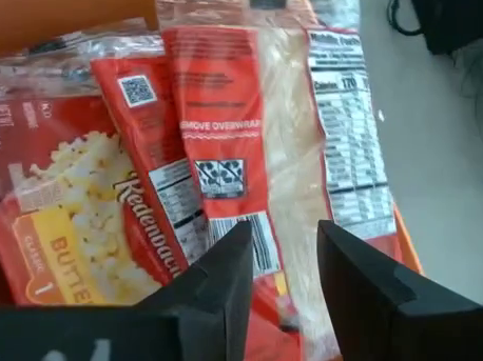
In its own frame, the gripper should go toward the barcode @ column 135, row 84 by 0.066 m to the left and 0.039 m up.
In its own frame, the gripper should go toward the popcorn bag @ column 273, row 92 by 0.002 m to the left and 0.034 m up.
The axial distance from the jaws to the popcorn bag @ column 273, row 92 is 0.078 m.
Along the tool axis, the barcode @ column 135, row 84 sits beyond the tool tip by 0.063 m.
